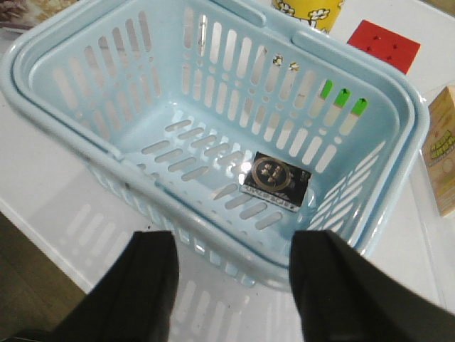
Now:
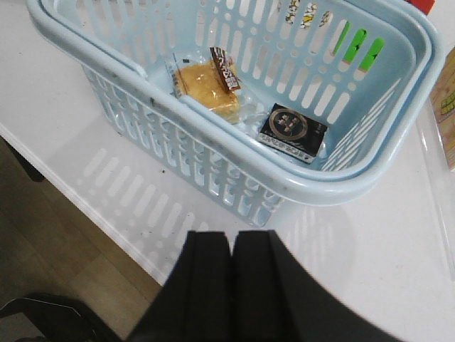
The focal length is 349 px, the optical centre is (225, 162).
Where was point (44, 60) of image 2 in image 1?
hidden
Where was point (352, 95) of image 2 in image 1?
[338, 148]
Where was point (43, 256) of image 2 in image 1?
[35, 291]
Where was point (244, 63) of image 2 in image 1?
[231, 111]
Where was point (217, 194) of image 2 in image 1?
[203, 254]
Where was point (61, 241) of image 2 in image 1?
[54, 274]
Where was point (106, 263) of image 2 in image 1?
hidden
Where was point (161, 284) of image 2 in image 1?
out of view
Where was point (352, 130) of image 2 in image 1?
[340, 184]
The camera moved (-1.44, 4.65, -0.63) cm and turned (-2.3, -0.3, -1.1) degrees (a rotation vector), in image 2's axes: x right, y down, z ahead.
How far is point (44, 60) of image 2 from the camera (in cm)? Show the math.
Match in image 1: hidden, so can't triangulate
Depth ≈ 48.0 cm
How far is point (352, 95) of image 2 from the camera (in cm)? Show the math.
Match in image 1: (338, 148)
Lens distortion: small
With the camera's turn undone = (338, 148) rotated by (2.3, 0.3, 1.1) degrees = (341, 136)
Parallax in y = 136 - 95 = 41 px
Pixels from centre = 136 - 162 = -26 px
Depth = (focal length × move down - pixels from centre × move ahead) / parallax = (349 × 4.65 - (-26) × (-0.63)) / 41 = (1622.85 - 16.38) / 41 = 1606.47 / 41 = 39.2 cm
